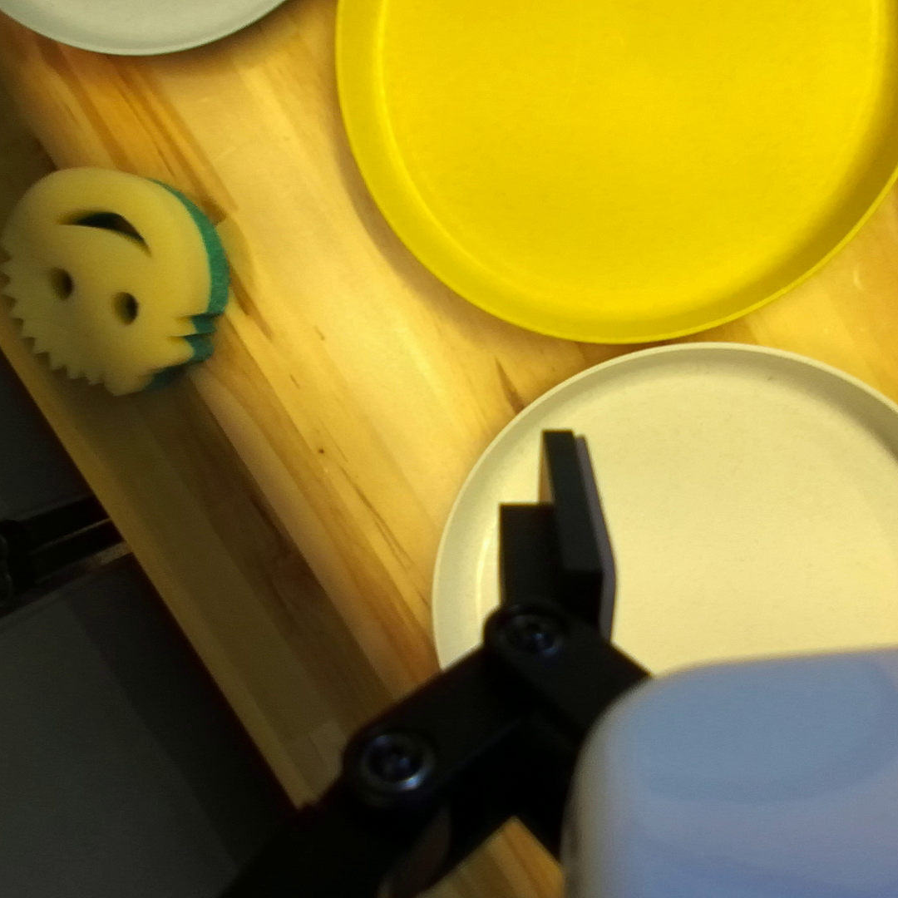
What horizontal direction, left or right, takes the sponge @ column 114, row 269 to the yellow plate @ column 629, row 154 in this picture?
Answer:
Right
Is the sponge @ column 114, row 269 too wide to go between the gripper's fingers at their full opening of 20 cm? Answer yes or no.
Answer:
No
